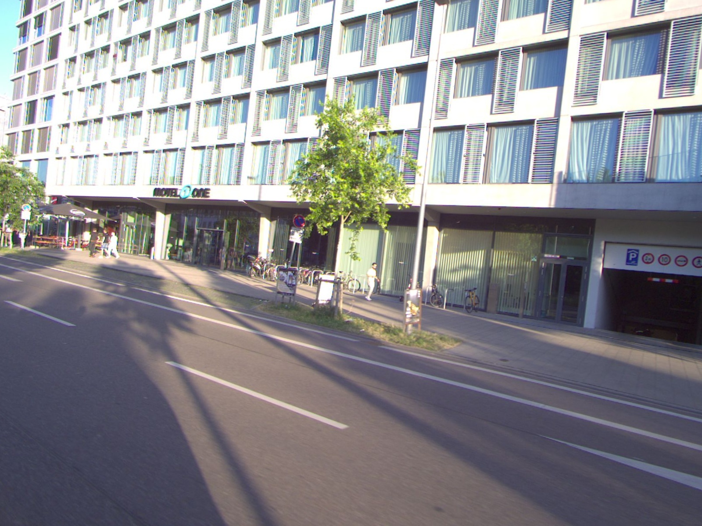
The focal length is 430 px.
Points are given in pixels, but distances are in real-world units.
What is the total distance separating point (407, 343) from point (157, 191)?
84.0ft

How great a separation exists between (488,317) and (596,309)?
4.28 m

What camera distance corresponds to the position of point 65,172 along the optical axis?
129 ft

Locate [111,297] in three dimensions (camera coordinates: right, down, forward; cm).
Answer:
(-673, 96, 1269)

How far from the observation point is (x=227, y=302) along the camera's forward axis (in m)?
15.1

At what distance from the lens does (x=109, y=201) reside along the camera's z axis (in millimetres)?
38281

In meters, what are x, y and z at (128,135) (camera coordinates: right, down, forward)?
(-16.44, -9.12, 33.69)

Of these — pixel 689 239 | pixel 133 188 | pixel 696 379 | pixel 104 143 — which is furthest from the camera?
pixel 104 143

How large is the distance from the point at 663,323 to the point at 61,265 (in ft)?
122

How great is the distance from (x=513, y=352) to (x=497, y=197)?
7934 mm

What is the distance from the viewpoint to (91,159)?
38.2 m

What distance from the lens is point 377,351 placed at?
9.20m

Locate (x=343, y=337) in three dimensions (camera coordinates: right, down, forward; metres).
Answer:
(-0.16, 1.78, 10.72)

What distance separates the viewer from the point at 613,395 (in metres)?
7.55

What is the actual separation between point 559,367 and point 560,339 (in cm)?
424

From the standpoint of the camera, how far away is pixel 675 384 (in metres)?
8.54

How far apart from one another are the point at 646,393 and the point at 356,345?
584 cm

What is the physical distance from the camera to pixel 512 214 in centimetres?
1794

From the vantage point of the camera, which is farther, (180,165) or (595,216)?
(180,165)

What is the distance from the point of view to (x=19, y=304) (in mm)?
9480

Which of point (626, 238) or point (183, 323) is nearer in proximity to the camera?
point (183, 323)

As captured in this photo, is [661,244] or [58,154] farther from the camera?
[58,154]

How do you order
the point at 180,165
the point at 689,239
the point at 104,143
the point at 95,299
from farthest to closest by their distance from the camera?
the point at 104,143 → the point at 180,165 → the point at 689,239 → the point at 95,299
